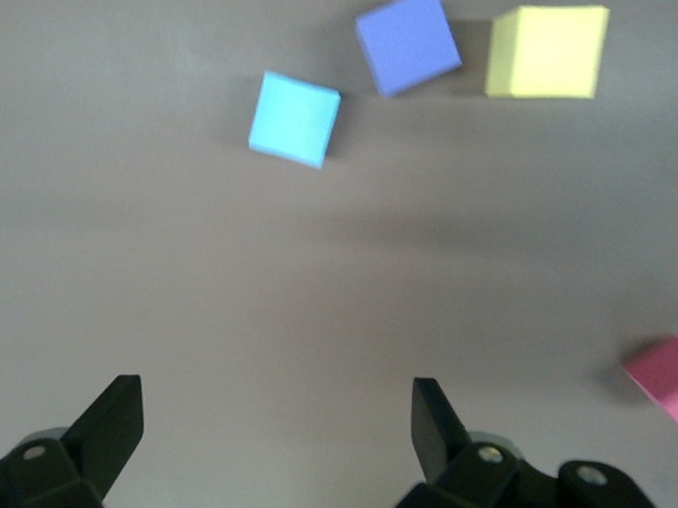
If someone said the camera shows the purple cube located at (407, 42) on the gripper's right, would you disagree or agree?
Agree
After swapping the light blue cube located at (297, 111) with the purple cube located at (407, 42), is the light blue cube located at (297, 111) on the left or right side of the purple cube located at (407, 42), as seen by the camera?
Right
